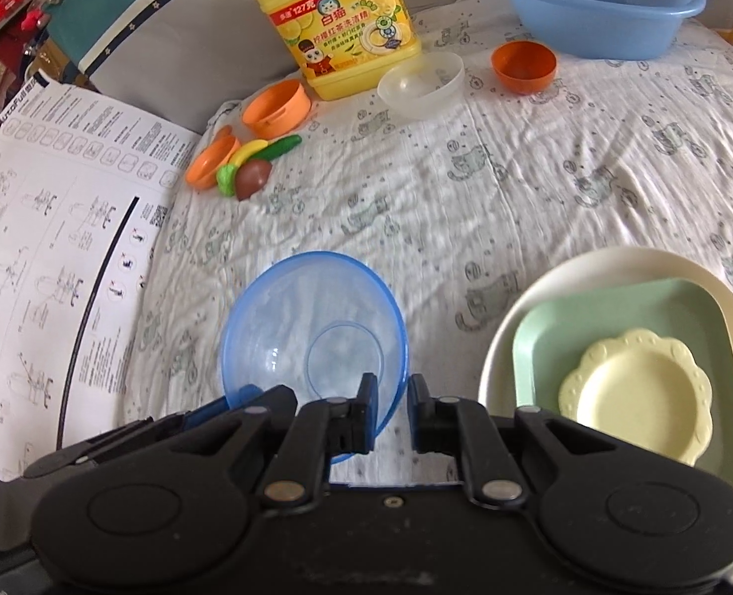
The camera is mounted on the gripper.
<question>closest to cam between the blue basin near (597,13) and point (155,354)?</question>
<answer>The blue basin near (597,13)</answer>
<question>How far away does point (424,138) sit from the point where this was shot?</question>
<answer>Approximately 32.3 cm</answer>
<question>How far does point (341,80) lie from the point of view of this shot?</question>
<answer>Approximately 39.2 cm</answer>
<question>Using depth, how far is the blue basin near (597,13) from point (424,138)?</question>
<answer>Approximately 21.5 cm</answer>
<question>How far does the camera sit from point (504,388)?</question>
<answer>Approximately 19.2 cm</answer>
